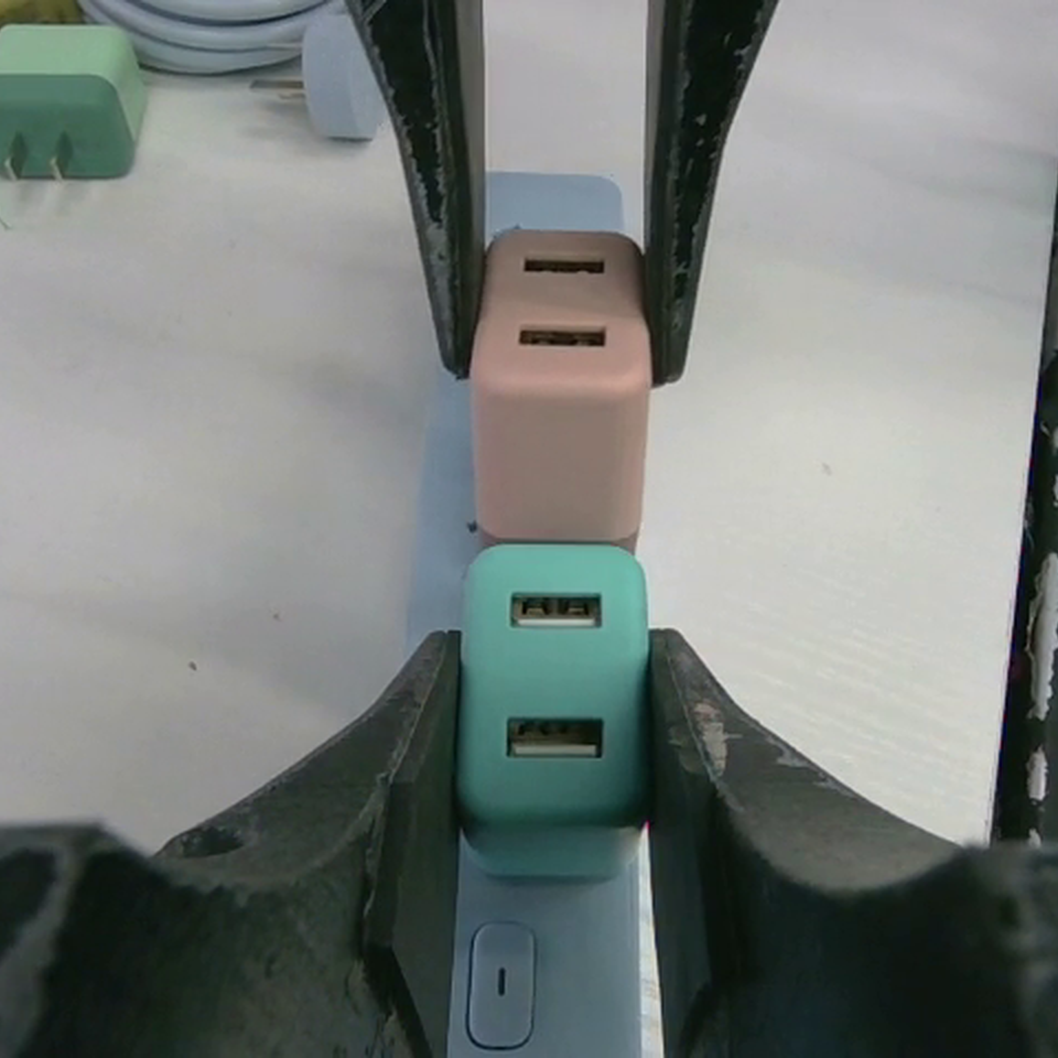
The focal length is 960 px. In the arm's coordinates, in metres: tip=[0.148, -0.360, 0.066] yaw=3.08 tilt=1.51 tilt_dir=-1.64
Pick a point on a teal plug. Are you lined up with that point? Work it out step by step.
Teal plug: pixel (554, 638)
Where the gripper would land, going straight down: (559, 651)
Error right in the image ~ -0.001 m
Error up in the image ~ -0.009 m
Image right, in the arm's axes = (cos(yaw), sin(yaw)) = (cos(3.08), sin(3.08)) = (-0.998, 0.062)
Image up, in the arm's axes = (-sin(yaw), cos(yaw)) = (-0.062, -0.998)
Move = error right * image right + error up * image up = -0.001 * (-0.998, 0.062) + (-0.009) * (-0.062, -0.998) = (0.002, 0.009) m
New position = tip + move = (0.148, -0.360) + (0.002, 0.009) = (0.150, -0.351) m
Length of the move = sqrt(0.002**2 + 0.009**2) = 0.009 m
Lined up (within 0.02 m)? 0.009 < 0.02, so yes
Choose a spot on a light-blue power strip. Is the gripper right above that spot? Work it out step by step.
Light-blue power strip: pixel (547, 992)
Where the gripper would land, going straight down: (559, 651)
Error right in the image ~ -0.001 m
Error up in the image ~ -0.045 m
Image right, in the arm's axes = (cos(yaw), sin(yaw)) = (cos(3.08), sin(3.08)) = (-0.998, 0.062)
Image up, in the arm's axes = (-sin(yaw), cos(yaw)) = (-0.062, -0.998)
Move = error right * image right + error up * image up = -0.001 * (-0.998, 0.062) + (-0.045) * (-0.062, -0.998) = (0.004, 0.045) m
New position = tip + move = (0.148, -0.360) + (0.004, 0.045) = (0.152, -0.315) m
Length of the move = sqrt(0.004**2 + 0.045**2) = 0.045 m
Lined up (within 0.02 m)? 0.045 >= 0.02, so no
